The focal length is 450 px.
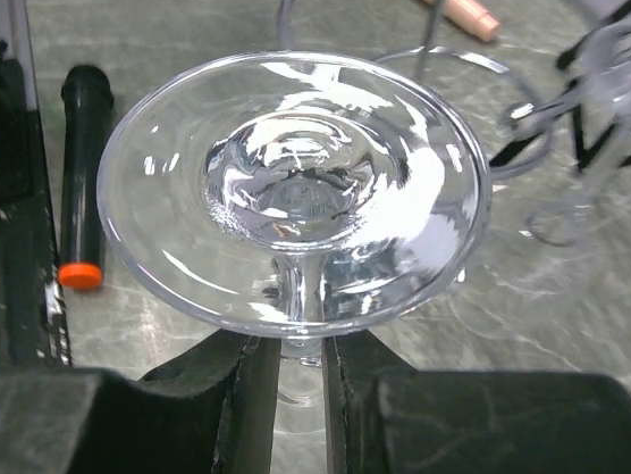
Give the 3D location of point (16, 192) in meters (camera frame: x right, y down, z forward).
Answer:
(-0.290, -0.043, 0.430)

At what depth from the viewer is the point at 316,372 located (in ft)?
1.186

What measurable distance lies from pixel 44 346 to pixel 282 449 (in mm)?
213

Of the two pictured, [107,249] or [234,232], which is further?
[107,249]

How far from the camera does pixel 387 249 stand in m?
0.100

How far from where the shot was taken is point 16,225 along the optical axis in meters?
0.420

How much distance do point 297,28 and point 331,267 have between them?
535 millimetres

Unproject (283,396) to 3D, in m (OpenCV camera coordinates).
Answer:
(-0.026, 0.126, 0.353)

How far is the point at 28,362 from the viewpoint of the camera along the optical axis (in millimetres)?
361

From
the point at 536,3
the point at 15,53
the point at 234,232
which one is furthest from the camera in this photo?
the point at 536,3

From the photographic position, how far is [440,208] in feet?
0.339

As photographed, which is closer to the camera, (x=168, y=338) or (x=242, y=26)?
(x=168, y=338)

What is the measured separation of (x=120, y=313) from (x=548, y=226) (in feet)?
1.326

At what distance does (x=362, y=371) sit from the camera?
0.252 feet

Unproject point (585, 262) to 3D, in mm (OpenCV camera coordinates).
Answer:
(252, 23, 412)

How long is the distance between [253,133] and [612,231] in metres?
0.437

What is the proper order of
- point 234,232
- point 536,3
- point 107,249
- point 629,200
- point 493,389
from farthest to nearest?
point 536,3
point 629,200
point 107,249
point 234,232
point 493,389

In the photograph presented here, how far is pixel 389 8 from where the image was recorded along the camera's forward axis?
1.909 feet

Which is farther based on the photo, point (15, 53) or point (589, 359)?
point (15, 53)

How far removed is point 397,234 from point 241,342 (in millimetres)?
42

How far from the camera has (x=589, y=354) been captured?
1.221ft

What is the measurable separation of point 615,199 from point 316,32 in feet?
1.277

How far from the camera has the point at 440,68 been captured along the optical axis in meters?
0.530
